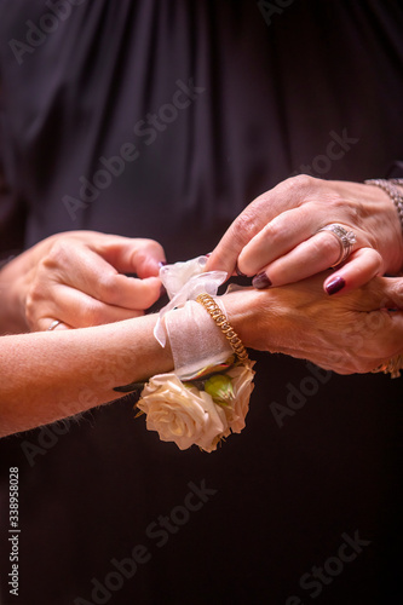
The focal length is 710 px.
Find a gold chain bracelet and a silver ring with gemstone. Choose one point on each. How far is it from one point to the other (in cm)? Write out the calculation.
Gold chain bracelet: pixel (224, 326), depth ≈ 47.7 cm
Silver ring with gemstone: pixel (341, 240), depth ≈ 48.1 cm
Offset across the image ≈ 9.8 cm
Depth offset = 48.1 − 47.7 = 0.4 cm
Total distance = √(offset across the image² + depth offset²) = √(9.8² + 0.4²) = 9.8 cm
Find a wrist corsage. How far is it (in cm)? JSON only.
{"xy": [196, 366], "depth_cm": 46.8}
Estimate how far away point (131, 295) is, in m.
0.52
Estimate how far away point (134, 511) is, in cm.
57.9
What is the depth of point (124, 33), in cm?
60.4
